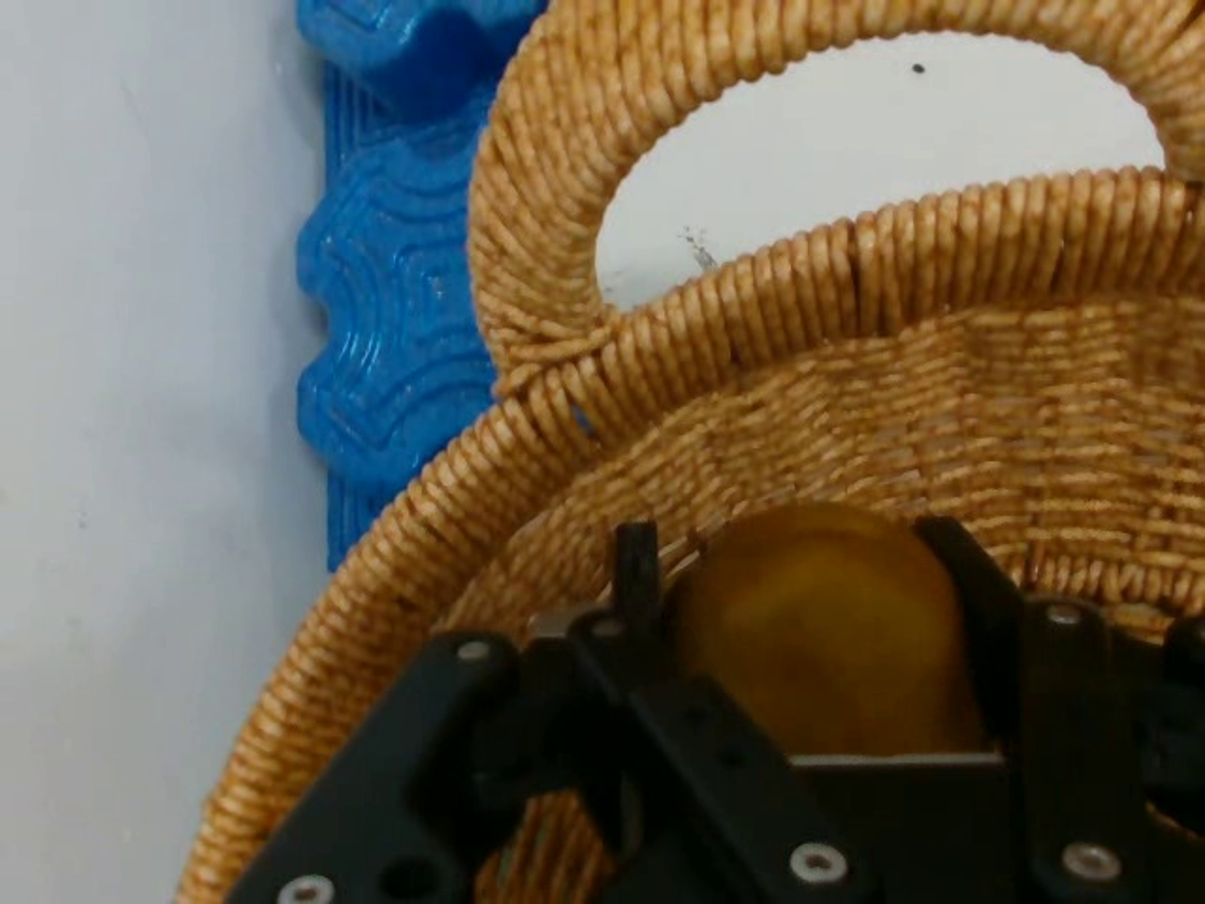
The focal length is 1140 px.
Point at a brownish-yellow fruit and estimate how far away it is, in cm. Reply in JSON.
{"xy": [829, 620], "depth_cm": 15.5}
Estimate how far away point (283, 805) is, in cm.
17.6
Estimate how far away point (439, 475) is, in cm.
16.9
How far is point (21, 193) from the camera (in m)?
0.308
